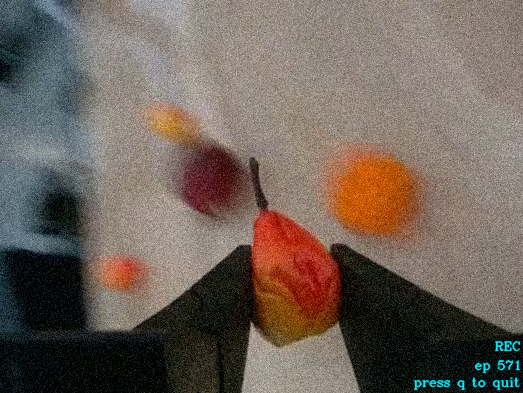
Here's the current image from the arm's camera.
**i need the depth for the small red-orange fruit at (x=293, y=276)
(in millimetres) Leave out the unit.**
88

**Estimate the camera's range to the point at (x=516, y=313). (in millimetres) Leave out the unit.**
140

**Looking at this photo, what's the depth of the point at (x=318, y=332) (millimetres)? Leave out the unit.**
89

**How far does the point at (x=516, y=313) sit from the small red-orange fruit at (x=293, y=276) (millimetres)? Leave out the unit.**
110

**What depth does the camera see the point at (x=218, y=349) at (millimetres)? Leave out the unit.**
57

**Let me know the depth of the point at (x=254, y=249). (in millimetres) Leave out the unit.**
98

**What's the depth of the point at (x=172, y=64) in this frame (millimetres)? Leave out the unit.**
347

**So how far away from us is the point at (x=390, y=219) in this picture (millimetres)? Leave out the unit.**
158

